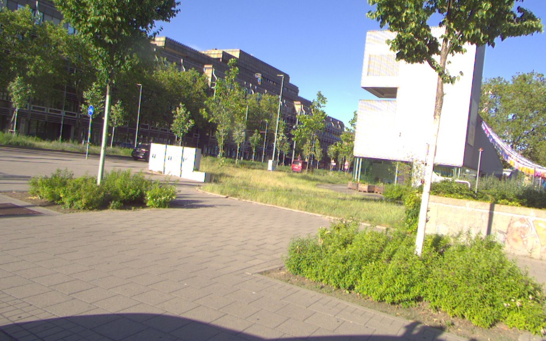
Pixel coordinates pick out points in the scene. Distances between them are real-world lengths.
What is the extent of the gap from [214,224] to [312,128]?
96.3ft

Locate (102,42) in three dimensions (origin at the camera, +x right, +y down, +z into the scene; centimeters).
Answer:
(-358, -262, 895)

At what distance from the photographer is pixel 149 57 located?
30.8 feet

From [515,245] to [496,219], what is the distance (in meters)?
0.58

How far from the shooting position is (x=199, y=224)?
24.9 feet

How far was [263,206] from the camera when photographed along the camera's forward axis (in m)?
11.0

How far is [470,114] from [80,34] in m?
29.0

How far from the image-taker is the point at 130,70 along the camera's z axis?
9323mm

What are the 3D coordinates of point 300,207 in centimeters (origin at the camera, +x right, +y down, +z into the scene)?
(77, 99, 1093)

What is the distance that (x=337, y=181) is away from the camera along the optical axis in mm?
38523

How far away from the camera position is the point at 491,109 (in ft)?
247

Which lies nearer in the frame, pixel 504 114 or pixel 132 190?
pixel 132 190

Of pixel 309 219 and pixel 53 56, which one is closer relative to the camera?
pixel 309 219

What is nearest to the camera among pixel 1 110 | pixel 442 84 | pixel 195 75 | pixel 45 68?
pixel 442 84

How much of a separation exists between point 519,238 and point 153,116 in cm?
7173

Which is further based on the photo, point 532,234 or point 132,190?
point 132,190

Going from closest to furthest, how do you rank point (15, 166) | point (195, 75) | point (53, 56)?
point (15, 166) < point (53, 56) < point (195, 75)

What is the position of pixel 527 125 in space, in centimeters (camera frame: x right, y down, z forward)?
(4421, -756, 6498)

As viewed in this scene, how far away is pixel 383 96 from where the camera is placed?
38052 millimetres

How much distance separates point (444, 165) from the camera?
3074cm

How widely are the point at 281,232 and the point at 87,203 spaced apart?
12.1 feet

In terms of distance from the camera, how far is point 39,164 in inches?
723

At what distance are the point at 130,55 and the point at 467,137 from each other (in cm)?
2784
